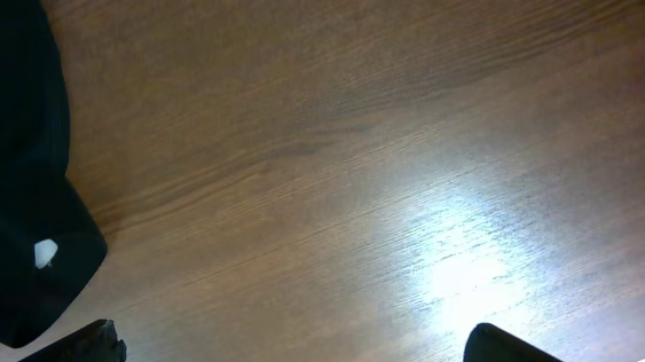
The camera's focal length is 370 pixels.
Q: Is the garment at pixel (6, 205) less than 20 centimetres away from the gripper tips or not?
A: Nope
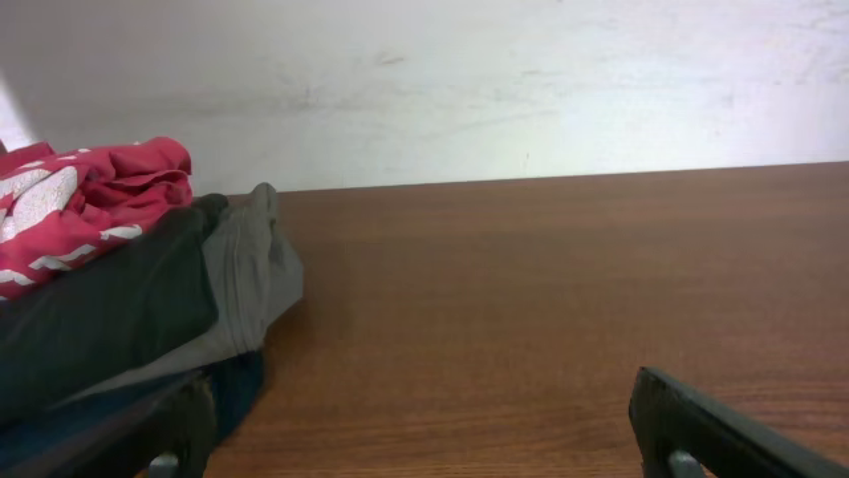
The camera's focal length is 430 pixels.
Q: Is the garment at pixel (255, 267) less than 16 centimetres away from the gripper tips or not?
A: Nope
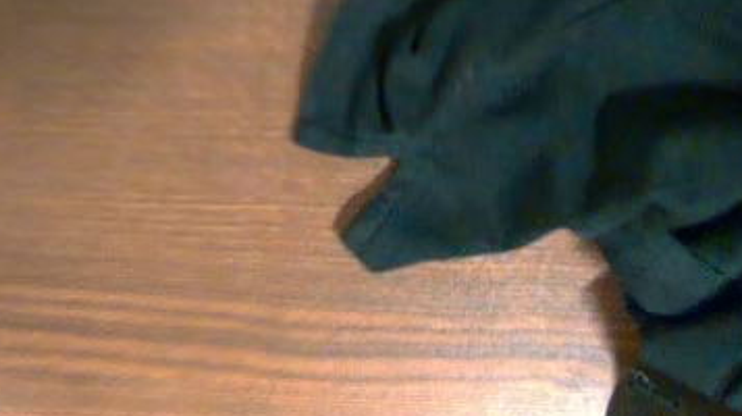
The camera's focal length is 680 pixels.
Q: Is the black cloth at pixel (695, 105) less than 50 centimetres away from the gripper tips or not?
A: Yep
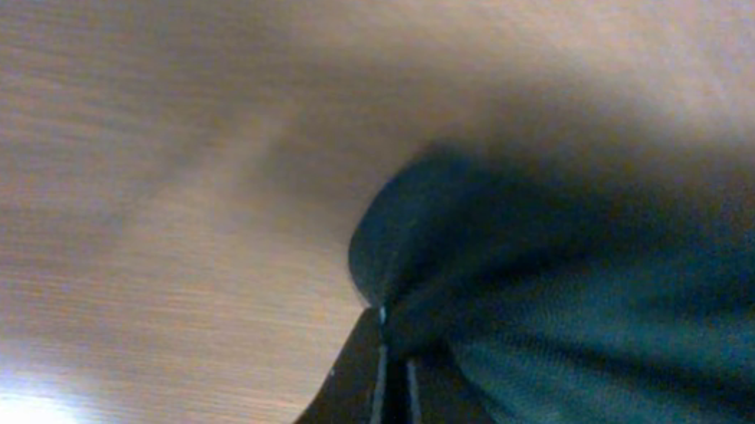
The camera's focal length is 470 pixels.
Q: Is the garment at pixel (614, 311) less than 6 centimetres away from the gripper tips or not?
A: Nope
